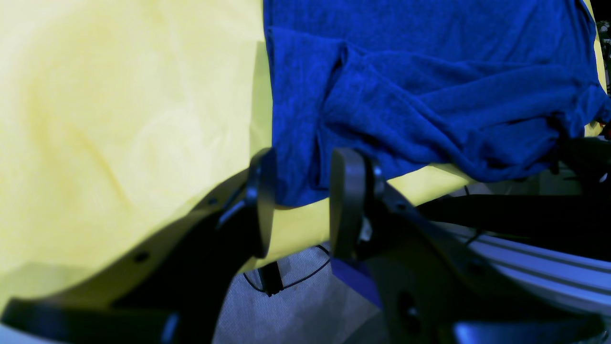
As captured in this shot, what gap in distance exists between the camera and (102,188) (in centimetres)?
12.8

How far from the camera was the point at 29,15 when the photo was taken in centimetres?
11.4

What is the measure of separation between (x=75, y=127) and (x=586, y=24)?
2.052 ft

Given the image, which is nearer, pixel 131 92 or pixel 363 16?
pixel 131 92

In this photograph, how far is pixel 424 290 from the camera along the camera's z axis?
66 millimetres

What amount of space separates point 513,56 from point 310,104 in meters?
0.288

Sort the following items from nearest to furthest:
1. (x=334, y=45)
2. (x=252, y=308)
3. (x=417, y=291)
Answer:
(x=417, y=291) < (x=334, y=45) < (x=252, y=308)

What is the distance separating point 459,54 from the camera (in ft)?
0.818

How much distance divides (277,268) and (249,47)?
3.254 feet

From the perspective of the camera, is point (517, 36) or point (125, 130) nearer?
point (125, 130)

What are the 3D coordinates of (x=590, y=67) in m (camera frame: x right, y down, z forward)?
(0.432, -0.166, 0.390)

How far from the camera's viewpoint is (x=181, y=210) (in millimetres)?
144

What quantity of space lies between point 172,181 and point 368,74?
0.471 ft

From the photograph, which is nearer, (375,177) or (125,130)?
(375,177)

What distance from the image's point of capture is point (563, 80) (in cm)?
31.1

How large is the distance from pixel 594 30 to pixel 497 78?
1.041ft

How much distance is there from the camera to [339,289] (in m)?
1.205

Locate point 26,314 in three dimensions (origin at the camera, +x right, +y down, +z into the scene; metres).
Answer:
(-0.047, 0.023, 0.041)

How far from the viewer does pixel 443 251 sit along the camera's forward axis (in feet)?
0.207

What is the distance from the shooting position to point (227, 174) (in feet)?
0.513

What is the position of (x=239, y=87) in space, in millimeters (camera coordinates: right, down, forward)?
(-43, -53, 158)

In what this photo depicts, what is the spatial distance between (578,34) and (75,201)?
60.4cm

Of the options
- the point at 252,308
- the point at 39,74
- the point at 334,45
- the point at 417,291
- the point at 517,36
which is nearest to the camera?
the point at 417,291
